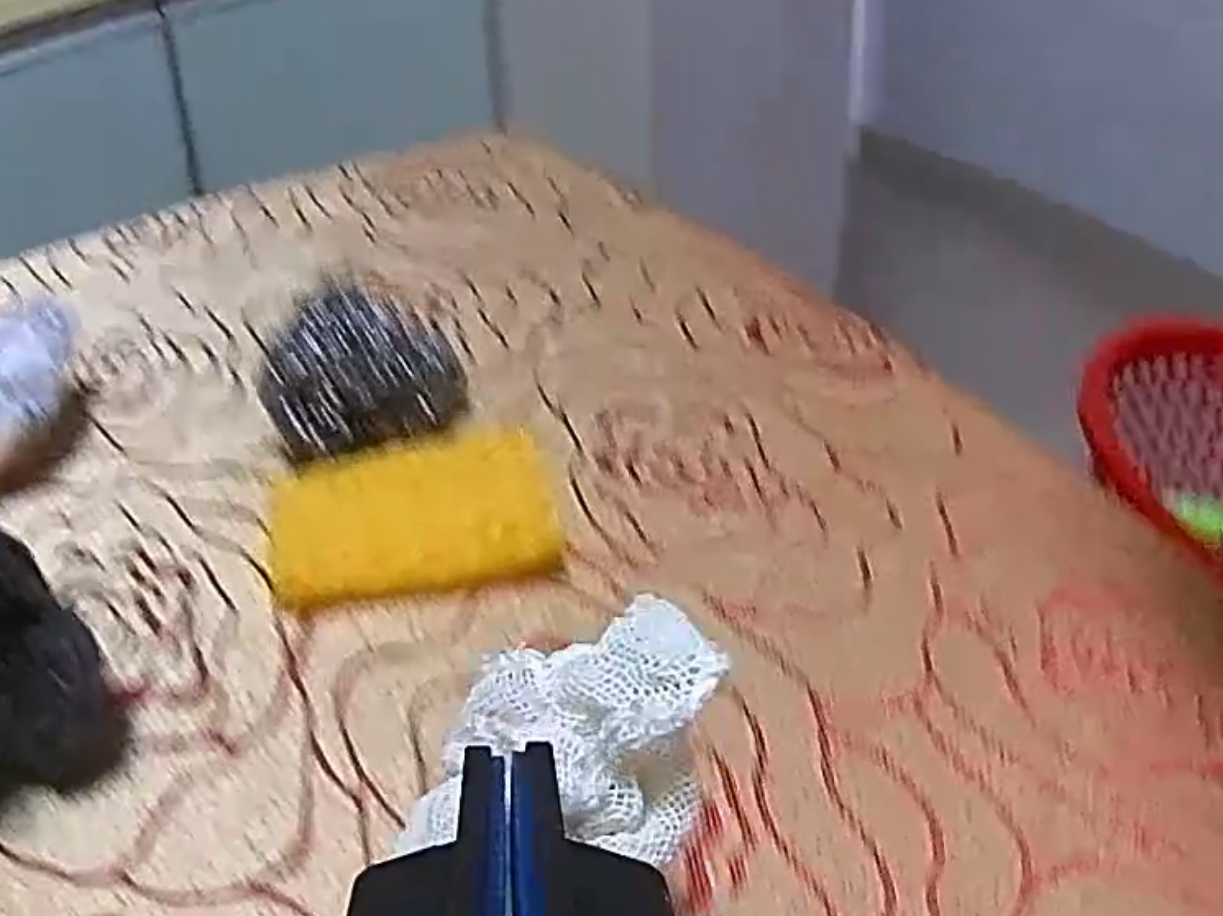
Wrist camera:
the yellow sponge depth (from camera) (m) ... 0.269
the yellow sponge longest dimension (m) ... 0.077
